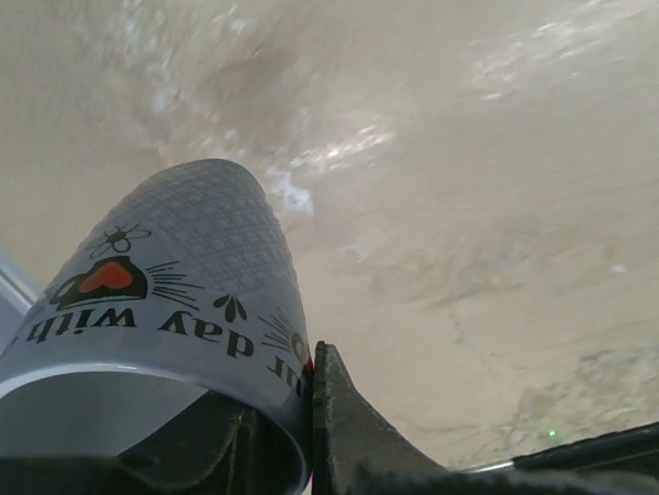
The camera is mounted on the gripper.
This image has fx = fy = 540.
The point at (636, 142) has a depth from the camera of 240 mm.
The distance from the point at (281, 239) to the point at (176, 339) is 51 mm.
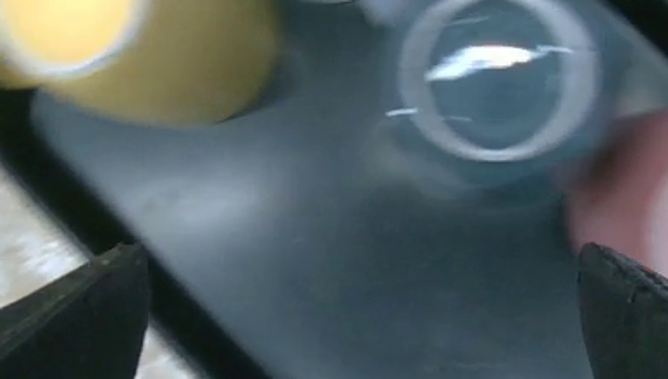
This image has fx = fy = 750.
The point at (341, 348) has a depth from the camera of 323 mm.
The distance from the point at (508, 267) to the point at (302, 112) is 109 mm.
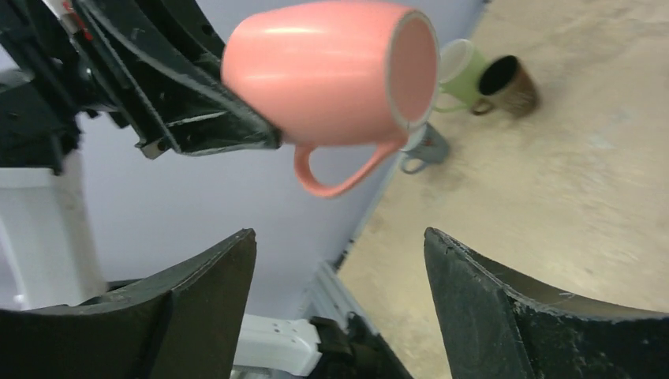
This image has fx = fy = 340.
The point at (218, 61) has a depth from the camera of 198 mm.
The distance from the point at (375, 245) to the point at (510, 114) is 346 mm.
